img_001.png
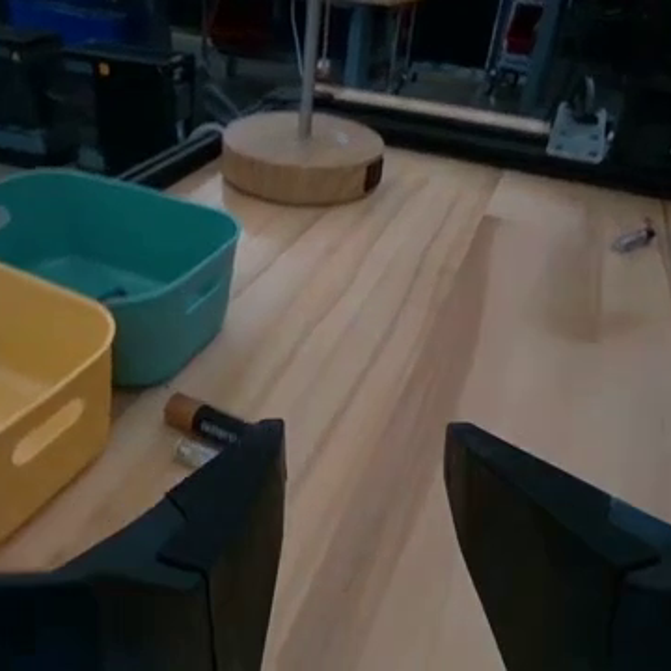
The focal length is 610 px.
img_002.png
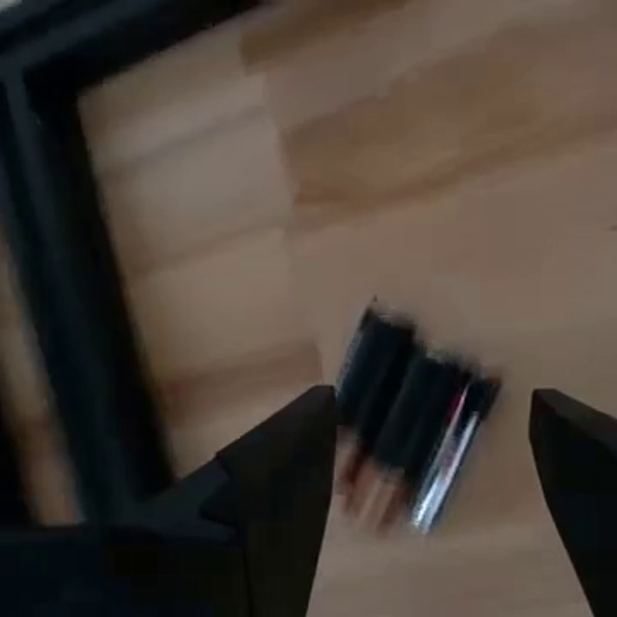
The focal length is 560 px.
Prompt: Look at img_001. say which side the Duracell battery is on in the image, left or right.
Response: Left.

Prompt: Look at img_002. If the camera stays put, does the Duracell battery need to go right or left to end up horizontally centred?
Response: Left.

